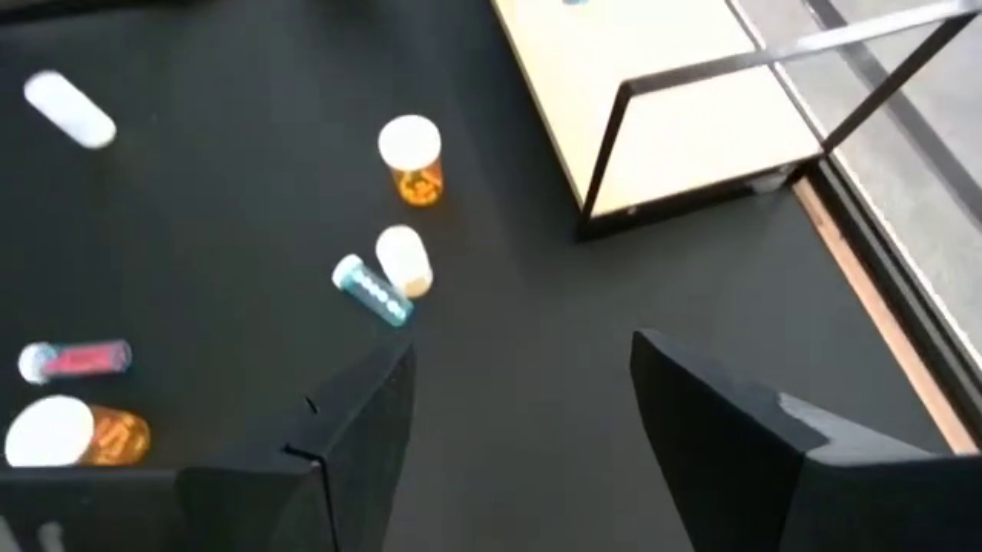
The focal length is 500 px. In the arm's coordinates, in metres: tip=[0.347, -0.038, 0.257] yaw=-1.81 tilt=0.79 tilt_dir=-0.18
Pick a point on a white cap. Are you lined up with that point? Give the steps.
White cap: at (410, 132)
Spot straight below the gripper: (524, 453)
Error right in the image ≈ -0.081 m
Error up in the image ≈ 0.221 m
Image right, in the arm's axes = (cos(yaw), sin(yaw)) = (cos(-1.81), sin(-1.81)) = (-0.237, -0.972)
Image up, in the arm's axes = (-sin(yaw), cos(yaw)) = (0.972, -0.237)
Move = error right · image right + error up · image up = -0.081 · (-0.237, -0.972) + 0.221 · (0.972, -0.237) = (0.234, 0.026) m
New position = tip + move = (0.347, -0.038) + (0.234, 0.026) = (0.581, -0.012) m
Length of the move = √(0.234² + 0.026²) = 0.235 m
Lined up (within 0.02 m)? 0.235 ≥ 0.02, so no
